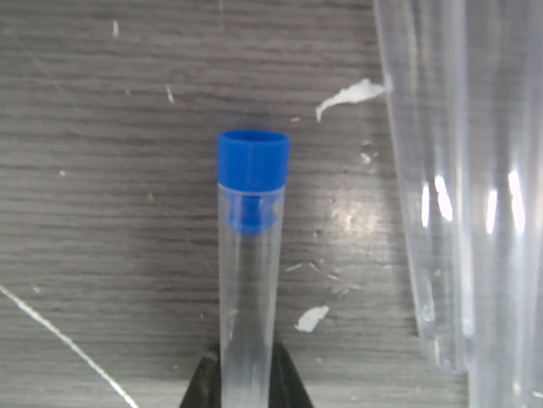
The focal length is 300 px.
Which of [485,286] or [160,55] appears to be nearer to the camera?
[160,55]

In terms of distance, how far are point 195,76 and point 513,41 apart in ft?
0.224

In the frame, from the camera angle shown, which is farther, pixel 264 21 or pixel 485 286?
pixel 485 286

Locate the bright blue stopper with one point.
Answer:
[254, 163]

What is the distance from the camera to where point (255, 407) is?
90 millimetres

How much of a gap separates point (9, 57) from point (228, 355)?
88 mm

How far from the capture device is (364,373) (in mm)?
103

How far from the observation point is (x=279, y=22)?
6.2cm

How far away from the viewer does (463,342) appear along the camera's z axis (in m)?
0.101

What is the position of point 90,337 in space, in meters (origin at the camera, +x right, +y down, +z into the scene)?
(-0.056, 0.038, 0.085)

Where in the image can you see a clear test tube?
(245, 287)

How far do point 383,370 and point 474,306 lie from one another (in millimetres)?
33

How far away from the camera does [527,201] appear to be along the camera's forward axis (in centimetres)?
8.4

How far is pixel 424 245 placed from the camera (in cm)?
8.7

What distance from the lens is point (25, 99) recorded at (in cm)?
6.0

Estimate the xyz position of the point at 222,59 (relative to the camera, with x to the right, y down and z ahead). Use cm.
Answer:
(-1.1, -2.9, 6.3)

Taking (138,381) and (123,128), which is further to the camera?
(138,381)

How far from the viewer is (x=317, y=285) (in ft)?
0.288

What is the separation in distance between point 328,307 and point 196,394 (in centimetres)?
4.3
